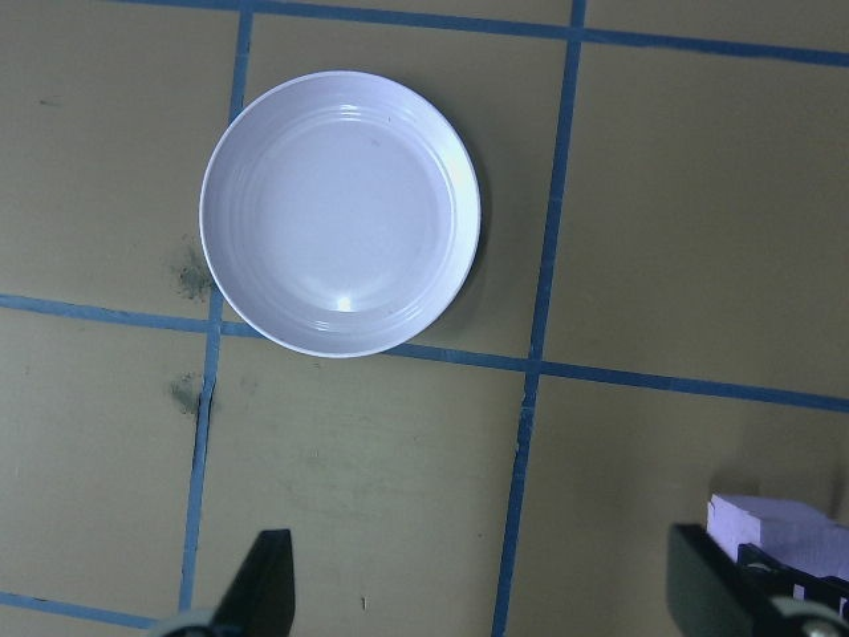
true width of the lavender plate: 198 mm
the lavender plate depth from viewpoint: 447 mm
